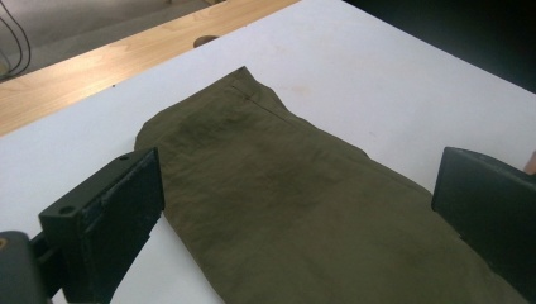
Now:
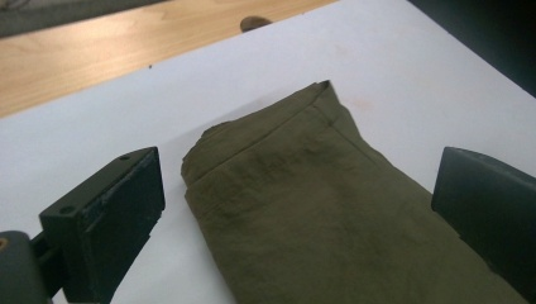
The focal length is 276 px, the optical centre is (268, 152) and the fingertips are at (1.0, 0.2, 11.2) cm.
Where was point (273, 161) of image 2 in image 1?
[200, 130]
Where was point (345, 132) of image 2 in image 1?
[262, 103]
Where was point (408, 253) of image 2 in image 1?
[326, 190]
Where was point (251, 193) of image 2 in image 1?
[184, 157]
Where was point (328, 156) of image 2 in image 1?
[247, 122]
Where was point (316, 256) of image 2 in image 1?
[245, 201]
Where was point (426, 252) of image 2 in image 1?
[341, 187]
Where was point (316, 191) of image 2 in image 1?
[240, 150]
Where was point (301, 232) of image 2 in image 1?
[229, 182]
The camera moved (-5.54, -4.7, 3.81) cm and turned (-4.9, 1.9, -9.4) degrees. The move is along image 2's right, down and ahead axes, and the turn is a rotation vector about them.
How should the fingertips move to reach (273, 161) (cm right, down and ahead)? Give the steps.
In image 1: (200, 130)
Lens distortion: small
With the camera's turn undone = (200, 130) rotated by (4.9, -1.9, 9.4) degrees = (196, 94)
Disparity in x = 196 − 273 = -77 px
Pixels from centre = 196 − 268 = -72 px
Depth = (focal length × move right − pixels from centre × move ahead) / disparity = (276 × (-5.54) − (-72) × 3.81) / (-77) = (-1529.04 − (-274.32)) / (-77) = -1254.72 / (-77) = 16.3 cm
Right of the camera = (x − centre x) × depth / focal length = (273 − 268) × 16.3 / 276 = 0.3 cm
Down from the camera = (y − centre y) × depth / focal length = (161 − 152) × 16.3 / 276 = 0.5 cm
Offset = (right, down, depth) − fingertips = (0.3, 0.5, 16.3) − (1.0, 0.2, 11.2) = (-0.7, 0.3, 5.1) cm
Would the fingertips close on that exact spot? no
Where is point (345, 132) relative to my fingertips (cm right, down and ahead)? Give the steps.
In image 1: (262, 103)
Lens distortion: small
With the camera's turn undone = (262, 103) rotated by (4.9, -1.9, 9.4) degrees = (263, 77)
Disparity in x = 263 − 345 = -82 px
Pixels from centre = 263 − 268 = -5 px
Depth = (focal length × move right − pixels from centre × move ahead) / disparity = (276 × (-5.54) − (-5) × 3.81) / (-82) = (-1529.04 − (-19.05)) / (-82) = -1509.99 / (-82) = 18.4 cm
Right of the camera = (x − centre x) × depth / focal length = (345 − 268) × 18.4 / 276 = 5.1 cm
Down from the camera = (y − centre y) × depth / focal length = (132 − 152) × 18.4 / 276 = -1.3 cm
Offset = (right, down, depth) − fingertips = (5.1, -1.3, 18.4) − (1.0, 0.2, 11.2) = (4.1, -1.5, 7.2) cm
Would the fingertips close on that exact spot? no
